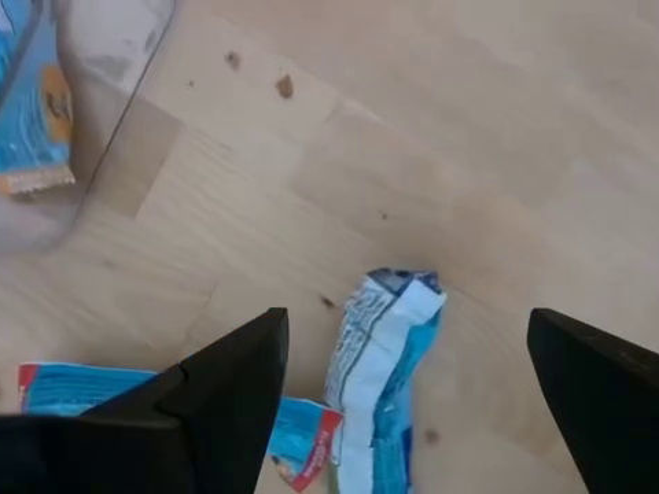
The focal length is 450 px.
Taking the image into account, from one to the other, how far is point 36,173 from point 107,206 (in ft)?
0.092

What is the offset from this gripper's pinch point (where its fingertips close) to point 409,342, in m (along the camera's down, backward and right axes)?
(0.019, -0.070, 0.013)

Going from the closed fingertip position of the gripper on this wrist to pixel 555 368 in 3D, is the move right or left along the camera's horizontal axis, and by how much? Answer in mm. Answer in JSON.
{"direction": "right", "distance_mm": 28}

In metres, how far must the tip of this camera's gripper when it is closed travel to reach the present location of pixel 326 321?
0.096

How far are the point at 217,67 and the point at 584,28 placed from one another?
0.158m

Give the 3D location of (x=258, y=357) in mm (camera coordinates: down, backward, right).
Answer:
(20, -83, -13)

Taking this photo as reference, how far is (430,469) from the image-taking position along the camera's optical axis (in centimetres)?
20.3

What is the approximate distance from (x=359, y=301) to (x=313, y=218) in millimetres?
42

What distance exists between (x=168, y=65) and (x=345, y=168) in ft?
0.286

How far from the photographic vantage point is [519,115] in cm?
18.7

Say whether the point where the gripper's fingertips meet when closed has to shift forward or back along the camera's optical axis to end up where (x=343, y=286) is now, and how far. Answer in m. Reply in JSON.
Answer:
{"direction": "forward", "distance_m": 0.091}

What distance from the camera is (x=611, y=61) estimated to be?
0.182m

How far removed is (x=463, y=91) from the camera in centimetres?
18.8

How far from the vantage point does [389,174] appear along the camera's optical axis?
0.193m

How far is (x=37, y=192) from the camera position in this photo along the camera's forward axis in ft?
0.671

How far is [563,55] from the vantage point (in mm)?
183

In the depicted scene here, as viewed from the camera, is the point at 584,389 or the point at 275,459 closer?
the point at 584,389

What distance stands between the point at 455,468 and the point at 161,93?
21.4 centimetres

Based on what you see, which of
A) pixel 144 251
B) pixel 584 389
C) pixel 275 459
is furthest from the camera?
pixel 144 251

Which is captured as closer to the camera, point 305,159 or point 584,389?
point 584,389

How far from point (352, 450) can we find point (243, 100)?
0.155 meters

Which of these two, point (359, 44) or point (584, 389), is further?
point (359, 44)

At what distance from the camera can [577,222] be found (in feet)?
0.619

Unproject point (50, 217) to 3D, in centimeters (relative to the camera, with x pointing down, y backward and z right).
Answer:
(-1.3, -20.5, -12.2)

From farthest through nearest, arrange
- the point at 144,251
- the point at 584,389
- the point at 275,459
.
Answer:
1. the point at 144,251
2. the point at 275,459
3. the point at 584,389

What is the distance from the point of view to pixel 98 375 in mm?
189

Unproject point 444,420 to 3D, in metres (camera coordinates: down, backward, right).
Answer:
(0.080, -0.201, 0.053)
